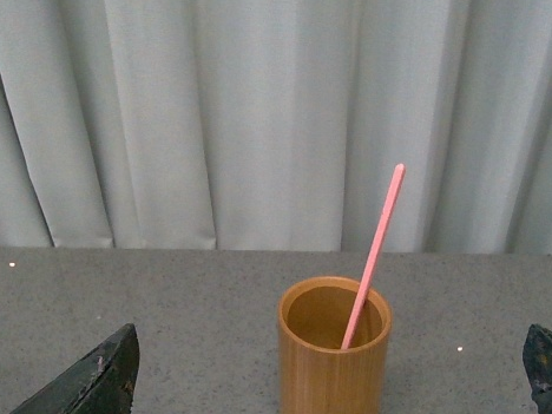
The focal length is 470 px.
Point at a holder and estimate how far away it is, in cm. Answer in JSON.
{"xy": [333, 382], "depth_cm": 32.1}
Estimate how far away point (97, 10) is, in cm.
50.6
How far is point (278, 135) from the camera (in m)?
0.56
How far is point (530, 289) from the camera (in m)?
0.57
